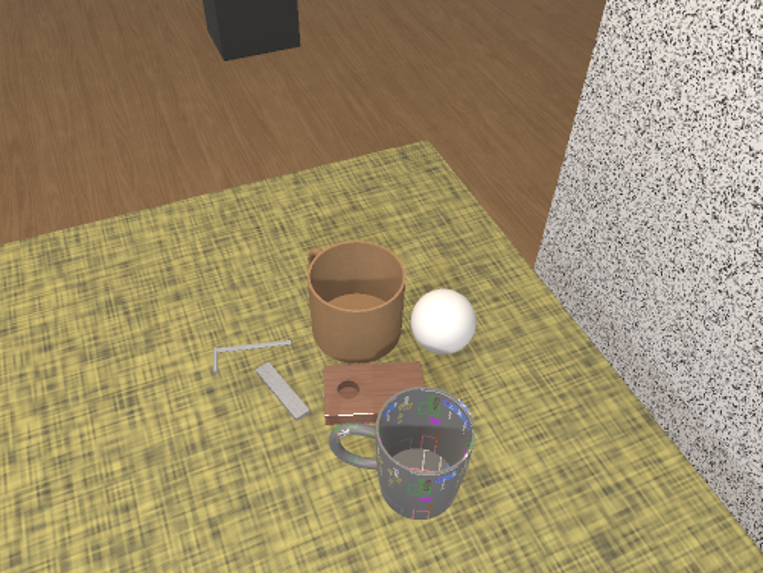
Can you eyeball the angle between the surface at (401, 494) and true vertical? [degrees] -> 3
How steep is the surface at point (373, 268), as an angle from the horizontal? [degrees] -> 90
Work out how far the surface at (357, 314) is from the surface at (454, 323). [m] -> 0.098
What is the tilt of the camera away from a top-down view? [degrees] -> 43
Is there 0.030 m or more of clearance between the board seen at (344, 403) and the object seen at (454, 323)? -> Nope.
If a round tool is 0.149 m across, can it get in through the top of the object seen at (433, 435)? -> Nope.
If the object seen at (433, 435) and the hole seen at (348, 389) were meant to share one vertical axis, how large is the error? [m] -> 0.110
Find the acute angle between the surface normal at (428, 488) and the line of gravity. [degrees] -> 89
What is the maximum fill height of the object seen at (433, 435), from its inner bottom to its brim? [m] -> 0.091
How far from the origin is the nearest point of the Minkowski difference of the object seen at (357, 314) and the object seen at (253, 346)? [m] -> 0.024
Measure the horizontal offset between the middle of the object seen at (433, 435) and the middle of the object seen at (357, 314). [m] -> 0.188
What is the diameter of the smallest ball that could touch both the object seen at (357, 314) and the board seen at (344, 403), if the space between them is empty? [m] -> 0.012
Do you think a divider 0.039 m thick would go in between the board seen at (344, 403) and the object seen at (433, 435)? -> Nope.
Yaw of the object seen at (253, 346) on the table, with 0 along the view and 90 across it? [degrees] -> 79
